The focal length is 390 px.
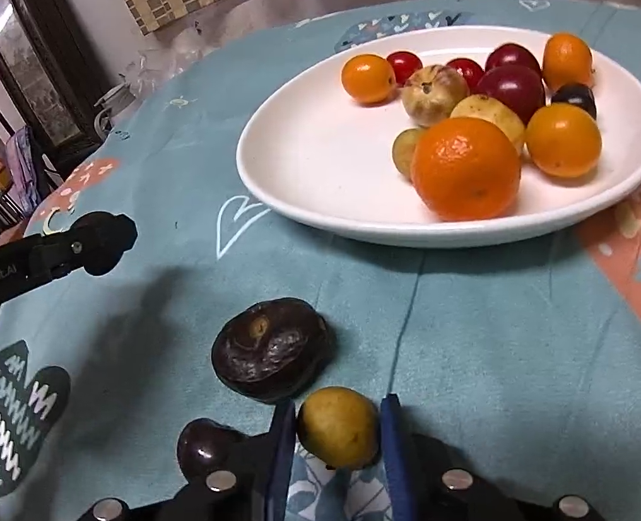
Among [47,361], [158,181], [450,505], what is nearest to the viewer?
[450,505]

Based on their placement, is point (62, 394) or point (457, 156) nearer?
point (457, 156)

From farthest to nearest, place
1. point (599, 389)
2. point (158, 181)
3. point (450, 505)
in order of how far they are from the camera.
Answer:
point (158, 181), point (599, 389), point (450, 505)

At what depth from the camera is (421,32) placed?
0.284m

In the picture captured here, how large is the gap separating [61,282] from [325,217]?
26.4 cm

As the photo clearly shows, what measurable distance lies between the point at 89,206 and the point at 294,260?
0.958ft

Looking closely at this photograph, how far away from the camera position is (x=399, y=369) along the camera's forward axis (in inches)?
5.22

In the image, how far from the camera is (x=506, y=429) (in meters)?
0.105

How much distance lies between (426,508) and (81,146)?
1804 mm

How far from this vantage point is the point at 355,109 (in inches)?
10.73

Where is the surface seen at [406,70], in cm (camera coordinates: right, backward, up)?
(6.2, -26.2, 14.4)

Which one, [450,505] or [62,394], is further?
[62,394]

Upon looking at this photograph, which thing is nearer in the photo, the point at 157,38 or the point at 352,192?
the point at 352,192

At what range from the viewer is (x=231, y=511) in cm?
6.7

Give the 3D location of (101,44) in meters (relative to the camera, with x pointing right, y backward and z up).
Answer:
(-0.903, -1.239, 0.924)

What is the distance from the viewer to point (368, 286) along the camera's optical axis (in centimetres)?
16.4

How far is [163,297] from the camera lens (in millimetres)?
214

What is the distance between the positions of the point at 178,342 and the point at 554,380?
169mm

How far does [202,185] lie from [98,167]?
24.3 centimetres

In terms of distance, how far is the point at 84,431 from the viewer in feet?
0.555

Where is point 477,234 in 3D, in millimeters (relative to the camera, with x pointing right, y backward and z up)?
(53, -125, 10)

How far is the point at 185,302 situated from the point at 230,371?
0.079m

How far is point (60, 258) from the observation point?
13.6 centimetres
